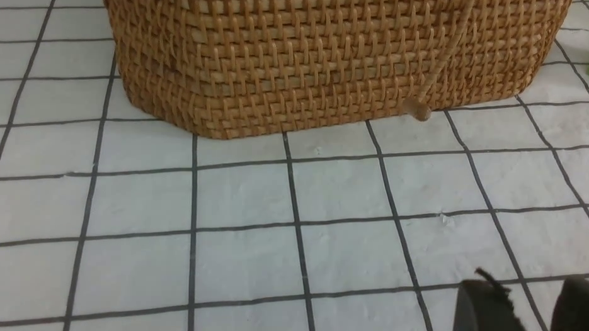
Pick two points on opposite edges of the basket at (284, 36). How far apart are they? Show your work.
True span ≈ 23.7 cm
Edges: (115, 40), (552, 40)
Span in pixels = 552 - 115 = 437 px
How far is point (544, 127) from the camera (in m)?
0.326
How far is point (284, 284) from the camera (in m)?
0.242
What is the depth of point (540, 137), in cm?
31.9
